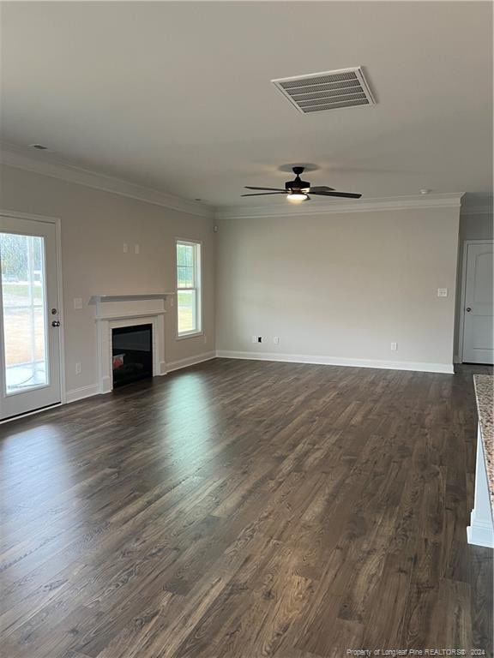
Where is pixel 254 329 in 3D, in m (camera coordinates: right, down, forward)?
(0.13, 0.01, 8.31)

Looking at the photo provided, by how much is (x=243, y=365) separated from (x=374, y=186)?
347 centimetres

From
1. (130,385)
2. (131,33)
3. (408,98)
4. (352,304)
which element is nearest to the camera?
(131,33)

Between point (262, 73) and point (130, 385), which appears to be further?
point (130, 385)

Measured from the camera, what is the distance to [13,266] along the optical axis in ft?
14.8

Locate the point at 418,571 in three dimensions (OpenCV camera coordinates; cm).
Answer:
(84, 120, 227)

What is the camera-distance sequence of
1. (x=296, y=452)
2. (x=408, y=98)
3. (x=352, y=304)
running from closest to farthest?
(x=408, y=98)
(x=296, y=452)
(x=352, y=304)

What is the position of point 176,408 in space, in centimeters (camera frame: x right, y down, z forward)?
(-78, 88, 511)

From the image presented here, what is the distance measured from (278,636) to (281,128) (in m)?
3.46

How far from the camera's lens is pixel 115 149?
14.6 feet

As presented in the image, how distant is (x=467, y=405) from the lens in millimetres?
5234

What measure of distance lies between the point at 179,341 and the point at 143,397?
2.01 m

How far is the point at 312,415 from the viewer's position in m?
4.90

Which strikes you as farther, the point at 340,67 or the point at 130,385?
the point at 130,385

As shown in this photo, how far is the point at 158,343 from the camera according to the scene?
6.82 m

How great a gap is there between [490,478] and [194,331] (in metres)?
6.90

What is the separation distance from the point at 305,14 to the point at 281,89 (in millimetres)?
830

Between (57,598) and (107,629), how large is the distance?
33 cm

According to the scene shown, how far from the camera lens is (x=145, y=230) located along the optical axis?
648 centimetres

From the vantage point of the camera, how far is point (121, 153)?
4.61m

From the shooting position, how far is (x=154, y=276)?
6.73 meters

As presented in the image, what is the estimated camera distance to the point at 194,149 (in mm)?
4434

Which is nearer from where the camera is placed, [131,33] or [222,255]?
[131,33]
